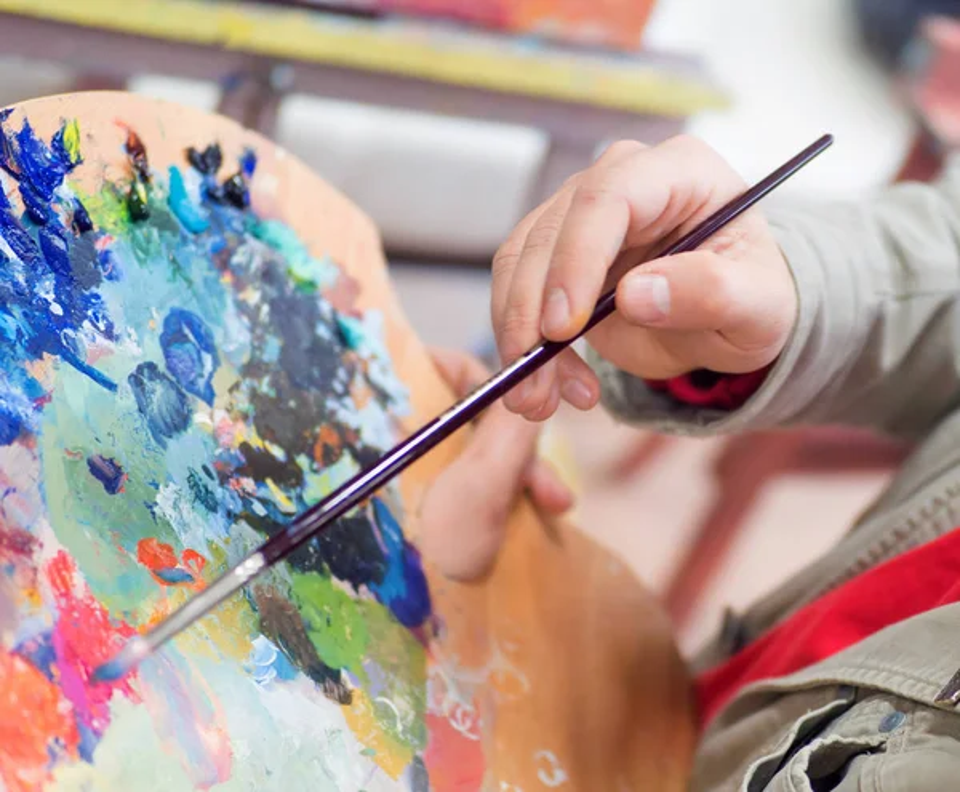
The distance separating the spot at pixel column 279, row 492 and the paintbrush at column 415, row 442 is roughly 0.06 m.
Measured from the camera, the paintbrush at column 415, row 442 is 0.47 m away.
The 3D distance between the spot at pixel column 98, row 405 and the spot at pixel column 208, row 269 comes to 0.08 m.
